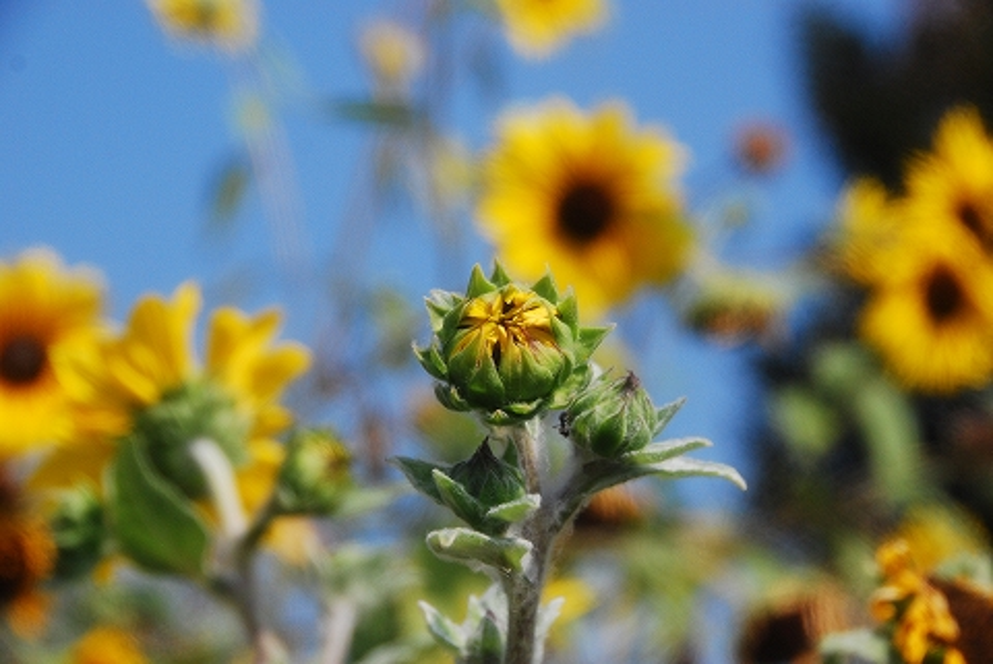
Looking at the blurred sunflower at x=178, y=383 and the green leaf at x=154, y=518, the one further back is the blurred sunflower.
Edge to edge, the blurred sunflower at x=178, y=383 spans 8 centimeters.
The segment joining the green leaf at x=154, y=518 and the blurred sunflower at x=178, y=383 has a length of 9 centimeters.
